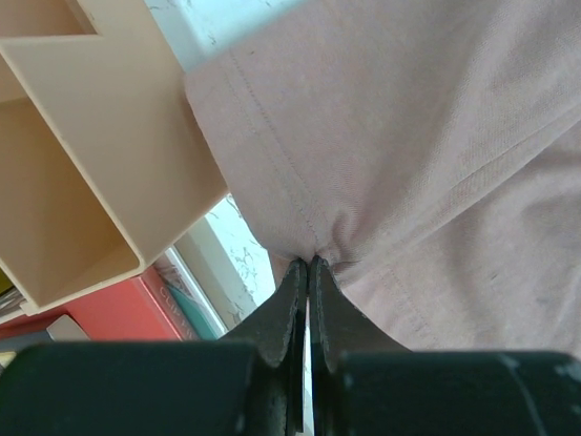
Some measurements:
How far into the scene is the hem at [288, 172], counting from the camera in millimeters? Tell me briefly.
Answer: The camera sees the hem at [288, 172] at a depth of 168 mm.
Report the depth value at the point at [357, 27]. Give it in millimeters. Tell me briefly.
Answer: Relative to the camera, the point at [357, 27] sits at a depth of 168 mm.
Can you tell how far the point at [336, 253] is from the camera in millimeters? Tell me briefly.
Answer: The estimated depth of the point at [336, 253] from the camera is 157 mm.
